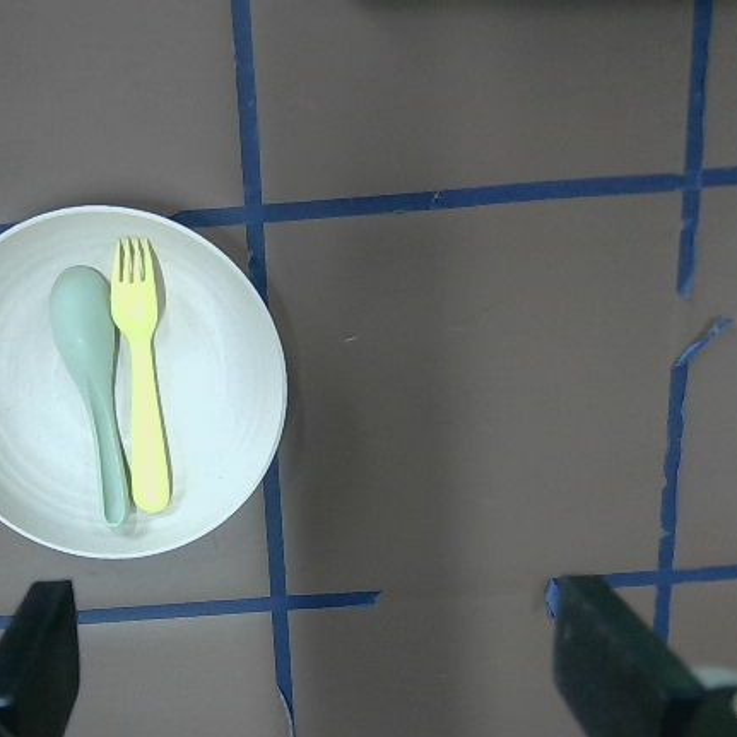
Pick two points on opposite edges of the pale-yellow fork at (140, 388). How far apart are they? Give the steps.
True span ≈ 15.5 cm
Edge pixels: (134, 238), (146, 511)
Span in pixels = √((146 - 134)² + (511 - 238)²) = 273 px
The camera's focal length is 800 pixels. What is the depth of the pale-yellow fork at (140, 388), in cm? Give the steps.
Distance from the camera = focal length × true span / span in pixels = 800 × 15.5 / 273 = 45.4 cm
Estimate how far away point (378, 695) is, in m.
0.51
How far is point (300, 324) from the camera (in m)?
0.46
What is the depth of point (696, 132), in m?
0.43
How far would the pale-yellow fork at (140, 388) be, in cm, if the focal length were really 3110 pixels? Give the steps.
Distance from the camera = focal length × true span / span in pixels = 3110 × 15.5 / 273 = 176.6 cm
